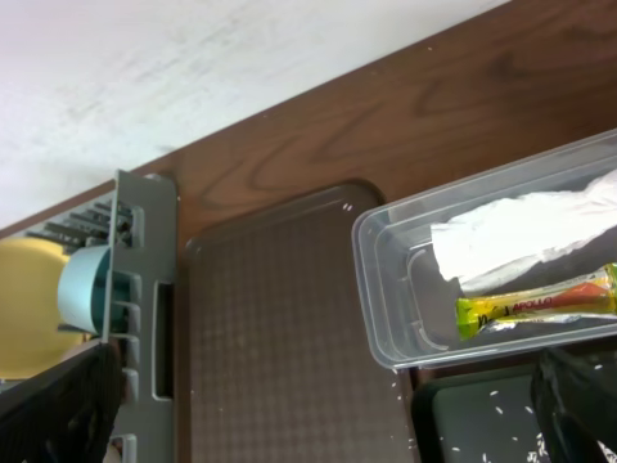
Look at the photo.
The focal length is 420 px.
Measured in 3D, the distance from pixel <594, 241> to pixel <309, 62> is 37.3 cm.
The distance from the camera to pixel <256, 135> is 59.3 cm.
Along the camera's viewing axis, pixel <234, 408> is 48.9 cm out.
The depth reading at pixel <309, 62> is 52.3 cm.
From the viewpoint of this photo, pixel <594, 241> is 35.3 cm away.
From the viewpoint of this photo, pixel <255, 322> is 50.7 cm away.
